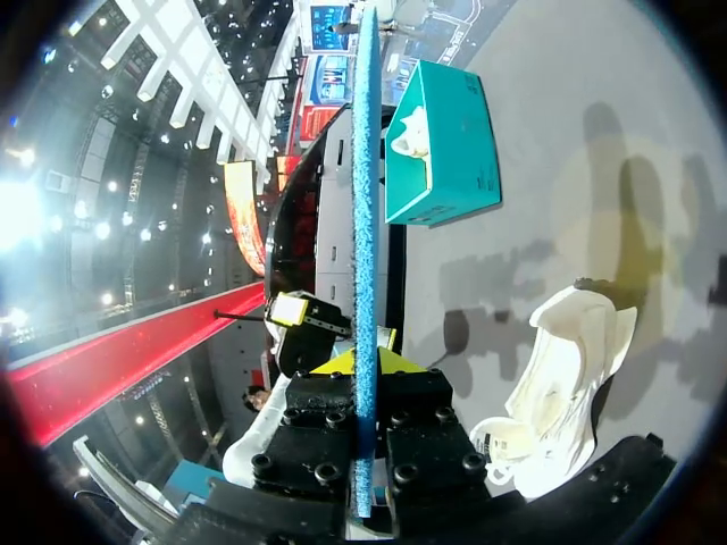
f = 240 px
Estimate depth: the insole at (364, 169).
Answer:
6.3 centimeters
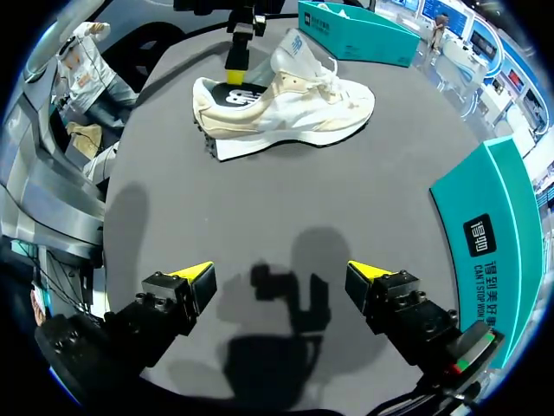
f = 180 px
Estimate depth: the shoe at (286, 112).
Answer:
21.2 centimeters
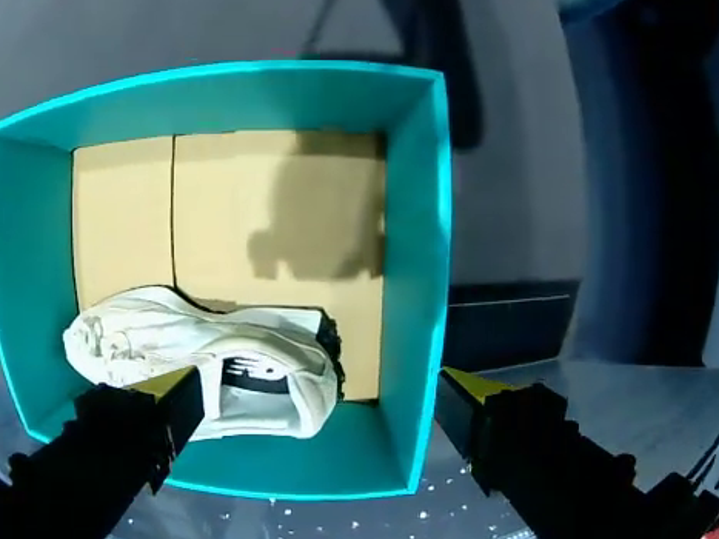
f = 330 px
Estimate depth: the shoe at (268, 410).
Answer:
24.7 centimeters
